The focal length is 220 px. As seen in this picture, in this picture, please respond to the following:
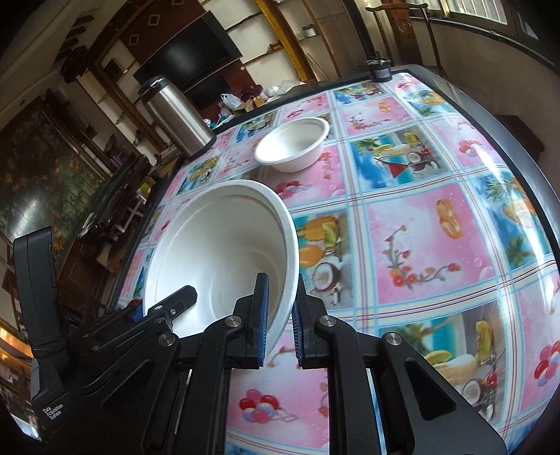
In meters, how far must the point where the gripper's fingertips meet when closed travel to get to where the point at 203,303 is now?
0.084

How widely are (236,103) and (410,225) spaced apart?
237.4 centimetres

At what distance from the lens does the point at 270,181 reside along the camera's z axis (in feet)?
1.161

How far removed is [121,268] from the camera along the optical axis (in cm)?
45.3

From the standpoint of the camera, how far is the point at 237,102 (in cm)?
204.9

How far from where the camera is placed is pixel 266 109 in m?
0.605

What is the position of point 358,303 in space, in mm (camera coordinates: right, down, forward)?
(76, 71, 185)

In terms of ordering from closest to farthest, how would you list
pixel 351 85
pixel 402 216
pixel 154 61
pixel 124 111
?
1. pixel 402 216
2. pixel 351 85
3. pixel 154 61
4. pixel 124 111

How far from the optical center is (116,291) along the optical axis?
407mm

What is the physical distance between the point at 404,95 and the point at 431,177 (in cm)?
27.2

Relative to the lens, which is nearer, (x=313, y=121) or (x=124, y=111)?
(x=313, y=121)

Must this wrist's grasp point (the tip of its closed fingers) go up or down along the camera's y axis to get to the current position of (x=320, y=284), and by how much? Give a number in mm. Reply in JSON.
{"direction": "down", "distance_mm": 21}

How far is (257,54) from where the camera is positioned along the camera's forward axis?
67.63 inches

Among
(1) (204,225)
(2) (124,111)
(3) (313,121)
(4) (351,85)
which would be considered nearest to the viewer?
(1) (204,225)

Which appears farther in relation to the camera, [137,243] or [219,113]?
[219,113]

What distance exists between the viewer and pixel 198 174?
53.2cm

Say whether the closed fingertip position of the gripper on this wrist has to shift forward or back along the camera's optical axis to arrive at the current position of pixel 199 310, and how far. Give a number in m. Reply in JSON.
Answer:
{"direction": "forward", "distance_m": 0.038}

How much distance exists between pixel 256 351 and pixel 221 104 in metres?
2.637

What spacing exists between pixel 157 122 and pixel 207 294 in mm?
609

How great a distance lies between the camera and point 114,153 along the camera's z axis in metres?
2.608

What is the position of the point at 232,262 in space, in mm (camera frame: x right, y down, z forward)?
(-40, 29, 185)

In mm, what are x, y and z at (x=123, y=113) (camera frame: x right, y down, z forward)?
(-2161, -1615, 2136)

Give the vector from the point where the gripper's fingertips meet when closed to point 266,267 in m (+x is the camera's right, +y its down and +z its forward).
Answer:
(-0.010, -0.006, 0.039)

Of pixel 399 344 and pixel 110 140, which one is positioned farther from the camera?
pixel 110 140

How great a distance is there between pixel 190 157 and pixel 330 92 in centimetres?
46.7

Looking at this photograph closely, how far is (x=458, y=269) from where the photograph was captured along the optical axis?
5.81 inches

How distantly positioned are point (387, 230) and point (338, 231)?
5.7cm
